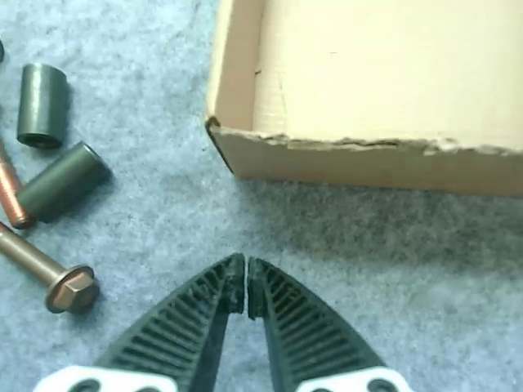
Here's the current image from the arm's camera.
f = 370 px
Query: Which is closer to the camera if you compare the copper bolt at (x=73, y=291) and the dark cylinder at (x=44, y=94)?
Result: copper bolt
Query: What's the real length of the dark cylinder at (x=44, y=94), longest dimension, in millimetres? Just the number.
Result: 38
